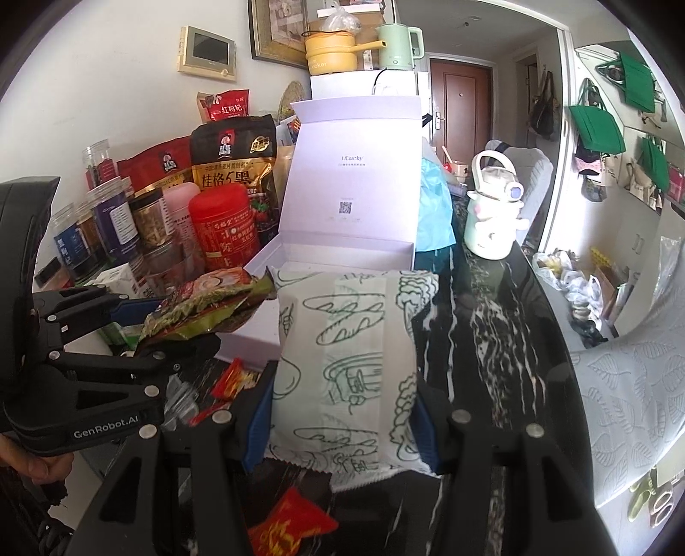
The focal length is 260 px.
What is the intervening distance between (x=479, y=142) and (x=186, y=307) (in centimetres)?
424.5

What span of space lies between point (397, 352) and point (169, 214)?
393 mm

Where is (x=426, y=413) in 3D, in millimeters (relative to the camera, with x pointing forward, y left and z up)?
(76, -28, -38)

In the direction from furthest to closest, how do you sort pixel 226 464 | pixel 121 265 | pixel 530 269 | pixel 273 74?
pixel 273 74
pixel 530 269
pixel 121 265
pixel 226 464

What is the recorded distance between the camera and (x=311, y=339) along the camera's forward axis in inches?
3.72

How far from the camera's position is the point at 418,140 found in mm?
358

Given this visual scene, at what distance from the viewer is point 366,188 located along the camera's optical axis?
0.382 m

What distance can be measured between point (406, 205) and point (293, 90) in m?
0.615

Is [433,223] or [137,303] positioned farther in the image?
[433,223]

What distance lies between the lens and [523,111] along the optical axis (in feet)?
6.095

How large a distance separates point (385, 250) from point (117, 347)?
0.458 m

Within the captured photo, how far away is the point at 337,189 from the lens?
0.395 meters

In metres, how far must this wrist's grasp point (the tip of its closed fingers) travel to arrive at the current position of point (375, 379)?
0.044

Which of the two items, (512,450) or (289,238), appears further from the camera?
(289,238)

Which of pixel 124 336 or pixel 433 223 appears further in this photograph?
pixel 433 223

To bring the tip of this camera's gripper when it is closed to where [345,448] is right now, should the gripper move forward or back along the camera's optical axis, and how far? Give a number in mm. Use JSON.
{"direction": "back", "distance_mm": 45}

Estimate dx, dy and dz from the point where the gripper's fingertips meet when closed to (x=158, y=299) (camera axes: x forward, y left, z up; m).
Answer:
(0.030, 0.133, 0.034)

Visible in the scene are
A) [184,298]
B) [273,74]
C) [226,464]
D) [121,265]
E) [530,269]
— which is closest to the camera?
[226,464]

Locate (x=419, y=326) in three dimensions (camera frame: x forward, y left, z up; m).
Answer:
(0.319, -0.101, -0.038)

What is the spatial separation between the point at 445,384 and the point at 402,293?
7.79 inches

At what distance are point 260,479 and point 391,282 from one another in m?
0.207

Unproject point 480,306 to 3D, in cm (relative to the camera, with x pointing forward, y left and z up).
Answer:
(33.6, -20.0, -1.5)

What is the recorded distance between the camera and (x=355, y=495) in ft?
0.562

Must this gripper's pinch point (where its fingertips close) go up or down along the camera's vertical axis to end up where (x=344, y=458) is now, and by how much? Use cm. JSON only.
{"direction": "down", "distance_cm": 2.5}

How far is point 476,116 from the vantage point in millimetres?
2744

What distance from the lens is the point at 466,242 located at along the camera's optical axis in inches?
17.76

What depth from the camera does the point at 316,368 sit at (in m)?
0.091
